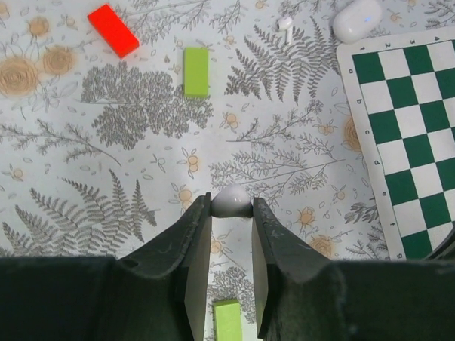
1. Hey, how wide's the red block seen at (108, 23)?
Around 2.4 cm across.
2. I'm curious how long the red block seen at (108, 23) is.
My estimate is 5.2 cm.
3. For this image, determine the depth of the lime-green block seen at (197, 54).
The camera is 33.7 cm from the lime-green block seen at (197, 54).
